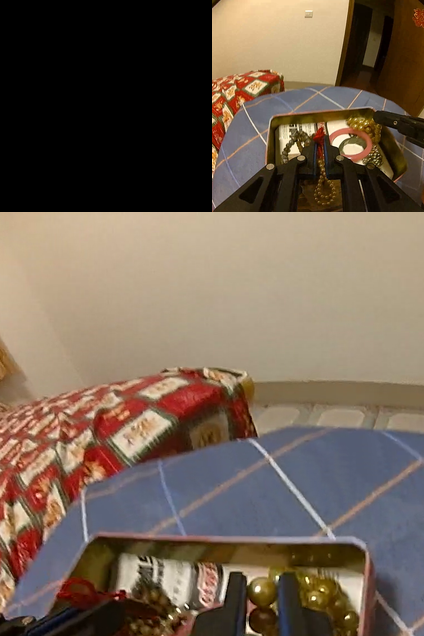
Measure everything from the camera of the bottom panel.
### Depth of the red patterned quilt @ (45, 473) from the viewer? A rough figure will do.
Around 46 centimetres

### In this image, which is closer: point (346, 617) or point (58, 326)?
Point (346, 617)

### Distance from point (367, 488) to the red patterned quilt @ (45, 473)? A rough figure will do.
Around 44 centimetres

